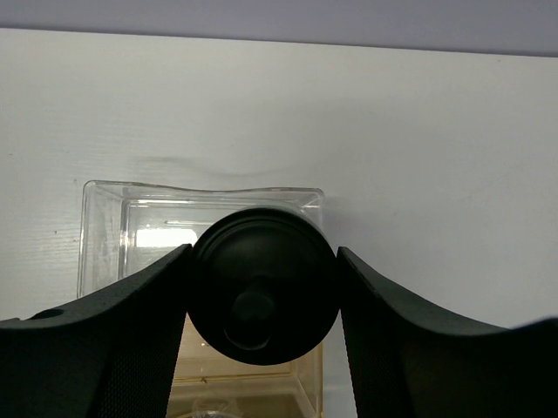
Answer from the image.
Would you say the gripped bottle near [263, 296] is behind the surface at [469, 150], depth-wise, from the camera's view? Write 1 for yes and 0 for no.

0

Is the surface at [513, 372] set back farther from the camera than the surface at [182, 59]? Write 1 for yes and 0 for no.

0

Checking: how far is the surface at [151, 158] from my camera right now? In cm, please.

28.6 centimetres

